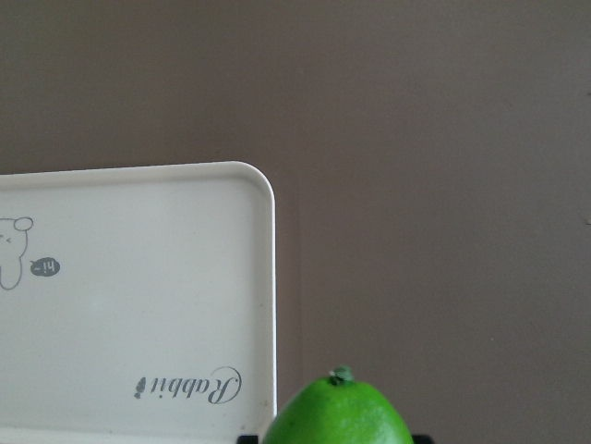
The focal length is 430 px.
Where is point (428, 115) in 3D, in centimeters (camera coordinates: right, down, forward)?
(10.1, -8.1, 32.7)

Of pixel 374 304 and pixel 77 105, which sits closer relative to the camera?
pixel 374 304

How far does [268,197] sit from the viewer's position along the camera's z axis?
334 millimetres

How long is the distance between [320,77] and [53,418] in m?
0.351

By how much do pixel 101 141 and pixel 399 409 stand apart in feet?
1.063

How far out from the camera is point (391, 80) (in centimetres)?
33.5

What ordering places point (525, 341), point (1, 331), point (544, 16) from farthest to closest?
point (1, 331), point (544, 16), point (525, 341)

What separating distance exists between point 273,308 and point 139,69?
0.776 feet

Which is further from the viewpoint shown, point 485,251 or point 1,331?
point 1,331

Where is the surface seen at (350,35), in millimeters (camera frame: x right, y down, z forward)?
(43, -149, 345)

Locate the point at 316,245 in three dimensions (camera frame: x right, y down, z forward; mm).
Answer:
(15, 19, 329)

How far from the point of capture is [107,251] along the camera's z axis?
356mm

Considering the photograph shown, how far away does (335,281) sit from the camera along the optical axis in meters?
0.324

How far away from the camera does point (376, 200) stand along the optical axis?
32.6 cm

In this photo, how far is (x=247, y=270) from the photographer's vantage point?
334 millimetres

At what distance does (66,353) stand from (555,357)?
373mm

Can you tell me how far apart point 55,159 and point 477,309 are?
0.368 metres

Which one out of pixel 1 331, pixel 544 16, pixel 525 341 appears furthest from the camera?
pixel 1 331

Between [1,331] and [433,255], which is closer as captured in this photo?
[433,255]

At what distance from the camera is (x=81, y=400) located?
34.3cm

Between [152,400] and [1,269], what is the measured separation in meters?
0.179

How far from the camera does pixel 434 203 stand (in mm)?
319

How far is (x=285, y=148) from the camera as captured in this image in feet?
1.124
